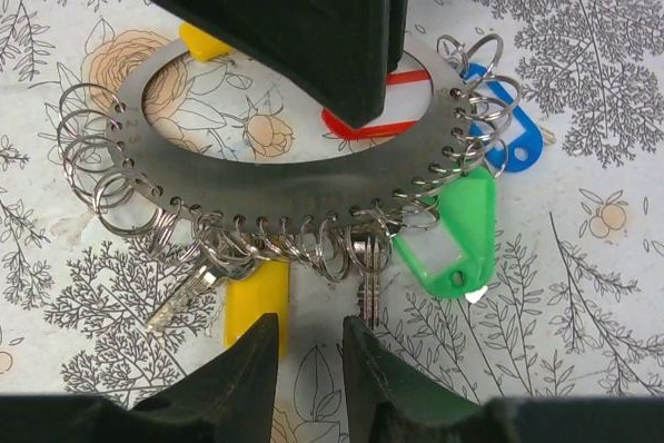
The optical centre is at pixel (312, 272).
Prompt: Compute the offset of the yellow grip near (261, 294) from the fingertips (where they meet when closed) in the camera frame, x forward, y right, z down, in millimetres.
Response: 2, -17, -11

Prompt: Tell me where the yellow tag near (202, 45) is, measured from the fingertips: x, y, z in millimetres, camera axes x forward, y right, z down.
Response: 11, -40, -103

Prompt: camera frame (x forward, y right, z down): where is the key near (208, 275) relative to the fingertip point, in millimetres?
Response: 7, -36, -17

